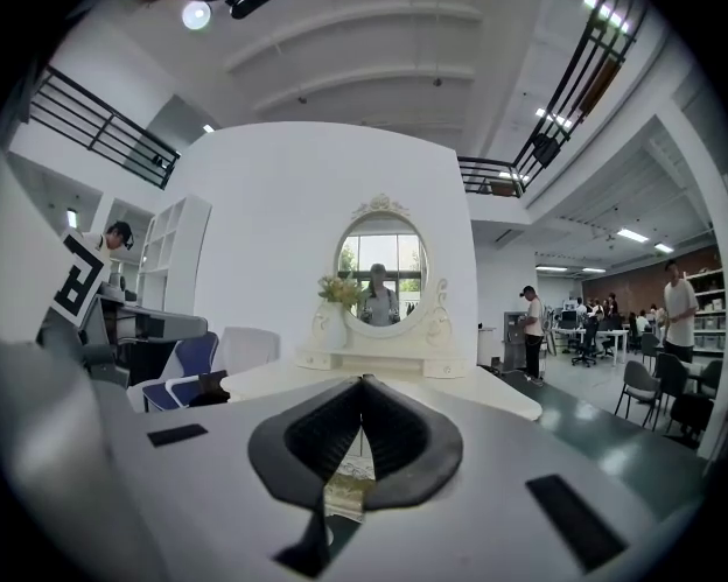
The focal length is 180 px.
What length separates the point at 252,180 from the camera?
3.620 ft

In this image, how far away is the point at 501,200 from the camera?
2.14 meters

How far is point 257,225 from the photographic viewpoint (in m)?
1.02

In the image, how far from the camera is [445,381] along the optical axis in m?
0.57

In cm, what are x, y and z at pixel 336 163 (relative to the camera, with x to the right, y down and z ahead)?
(-17.2, -80.7, 96.8)

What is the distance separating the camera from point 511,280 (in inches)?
123.44

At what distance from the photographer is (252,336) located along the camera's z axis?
904mm

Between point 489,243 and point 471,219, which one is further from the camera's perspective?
point 489,243

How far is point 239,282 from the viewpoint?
39.32 inches

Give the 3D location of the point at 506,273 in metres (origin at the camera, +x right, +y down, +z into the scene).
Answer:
(3.049, -0.369, 3.169)

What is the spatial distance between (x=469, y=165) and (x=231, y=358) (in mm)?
4073

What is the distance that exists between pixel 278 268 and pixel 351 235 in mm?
462

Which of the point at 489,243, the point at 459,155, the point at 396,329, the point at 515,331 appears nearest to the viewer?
the point at 396,329

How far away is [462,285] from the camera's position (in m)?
0.75

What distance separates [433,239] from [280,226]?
870 mm

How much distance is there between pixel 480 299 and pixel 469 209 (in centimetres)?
186.4

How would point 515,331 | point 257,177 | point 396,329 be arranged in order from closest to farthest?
point 396,329, point 257,177, point 515,331

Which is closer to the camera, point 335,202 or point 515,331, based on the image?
point 335,202

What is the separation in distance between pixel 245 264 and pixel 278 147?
1.01m

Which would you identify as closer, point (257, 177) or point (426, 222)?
point (426, 222)

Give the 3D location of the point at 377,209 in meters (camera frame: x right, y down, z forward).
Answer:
(0.068, -0.411, 0.838)

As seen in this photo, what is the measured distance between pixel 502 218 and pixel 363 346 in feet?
9.14

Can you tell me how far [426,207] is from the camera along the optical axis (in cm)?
82.6
